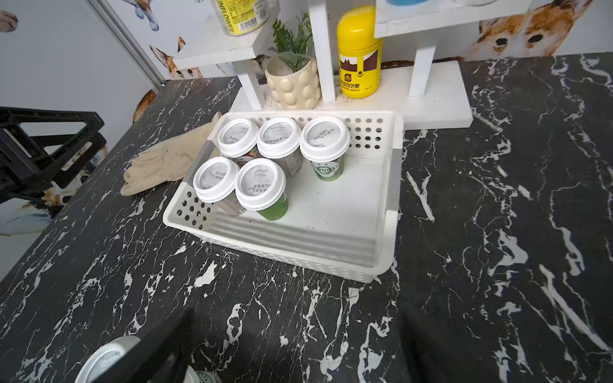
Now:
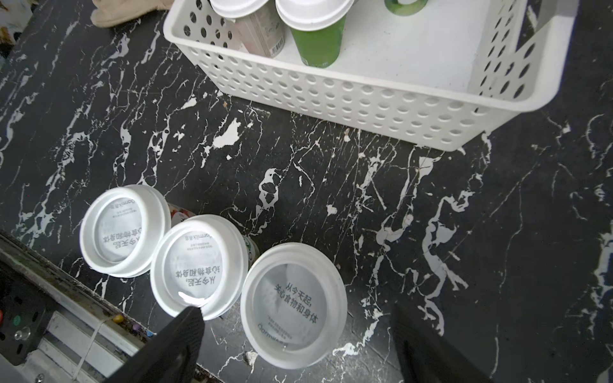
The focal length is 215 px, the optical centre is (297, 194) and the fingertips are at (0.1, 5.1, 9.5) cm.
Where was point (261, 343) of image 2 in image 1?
out of view
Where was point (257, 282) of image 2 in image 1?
out of view
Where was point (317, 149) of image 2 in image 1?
[273, 285]
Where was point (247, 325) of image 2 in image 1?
out of view
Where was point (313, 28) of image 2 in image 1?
[260, 209]
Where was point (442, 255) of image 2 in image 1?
[374, 381]
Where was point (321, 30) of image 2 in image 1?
[266, 208]
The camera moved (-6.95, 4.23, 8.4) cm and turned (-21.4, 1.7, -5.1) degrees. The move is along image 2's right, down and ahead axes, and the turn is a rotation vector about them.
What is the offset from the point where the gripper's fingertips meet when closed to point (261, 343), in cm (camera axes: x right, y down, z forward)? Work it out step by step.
Match in image 1: out of view, so can't triangulate
Depth ≈ 13.2 cm
Right of the camera ≈ -2.2 cm
Down from the camera ≈ 8.5 cm
From the fingertips = (right, down, depth) - fingertips = (-2.2, 8.5, 13.2) - (0.1, 5.1, 9.5) = (-2.3, 3.4, 3.7) cm
Between the fingers? no
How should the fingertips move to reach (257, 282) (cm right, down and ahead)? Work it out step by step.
Match in image 1: out of view, so can't triangulate
Depth ≈ 14.3 cm
Right of the camera ≈ -2.7 cm
Down from the camera ≈ 5.5 cm
From the fingertips = (right, down, depth) - fingertips = (-2.7, 5.5, 14.3) - (0.1, 5.1, 9.5) = (-2.8, 0.4, 4.8) cm
Between the fingers? no
